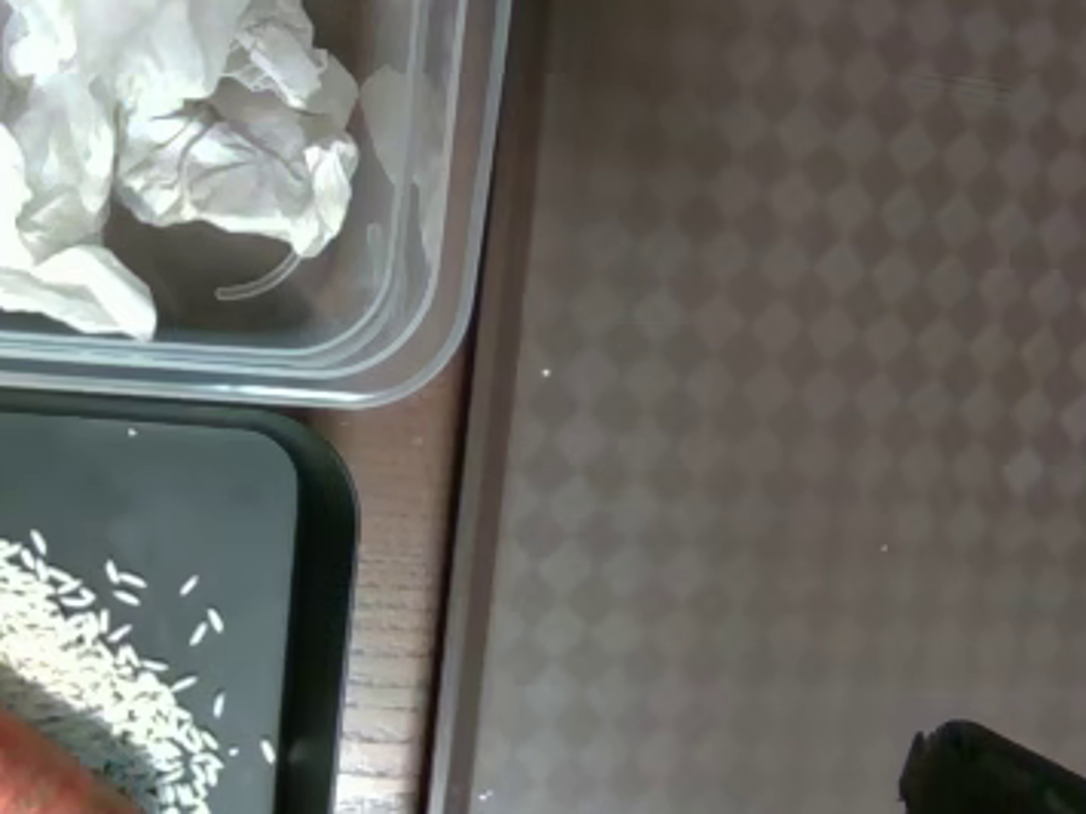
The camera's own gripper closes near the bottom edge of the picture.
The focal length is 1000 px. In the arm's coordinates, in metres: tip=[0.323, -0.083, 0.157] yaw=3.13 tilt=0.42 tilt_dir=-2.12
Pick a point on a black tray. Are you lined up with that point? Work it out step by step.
Black tray: pixel (188, 491)
Going straight down, the gripper lands at: (283, 500)
Offset right in the picture ≈ -0.024 m
Offset up in the picture ≈ 0.003 m
Picture right, in the arm's axes = (cos(yaw), sin(yaw)) = (cos(3.13), sin(3.13)) = (-1.000, 0.012)
Picture up, in the arm's axes = (-sin(yaw), cos(yaw)) = (-0.012, -1.000)
Move = offset right × picture right + offset up × picture up = -0.024 × (-1.000, 0.012) + 0.003 × (-0.012, -1.000) = (0.024, -0.003) m
Goal = tip + move = (0.323, -0.083) + (0.024, -0.003) = (0.347, -0.086) m
Length of the move = √(0.024² + (-0.003)²) = 0.024 m
Lined up (within 0.02 m)? 0.024 ≥ 0.02, so no
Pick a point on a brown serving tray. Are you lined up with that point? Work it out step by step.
Brown serving tray: pixel (943, 332)
Going straight down, the gripper lands at: (283, 500)
Offset right in the picture ≈ 0.190 m
Offset up in the picture ≈ 0.044 m
Picture right, in the arm's axes = (cos(yaw), sin(yaw)) = (cos(3.13), sin(3.13)) = (-1.000, 0.012)
Picture up, in the arm's axes = (-sin(yaw), cos(yaw)) = (-0.012, -1.000)
Move = offset right × picture right + offset up × picture up = 0.190 × (-1.000, 0.012) + 0.044 × (-0.012, -1.000) = (-0.191, -0.042) m
Goal = tip + move = (0.323, -0.083) + (-0.191, -0.042) = (0.132, -0.125) m
Length of the move = √((-0.191)² + (-0.042)²) = 0.196 m
Lined up (within 0.02 m)? 0.196 ≥ 0.02, so no
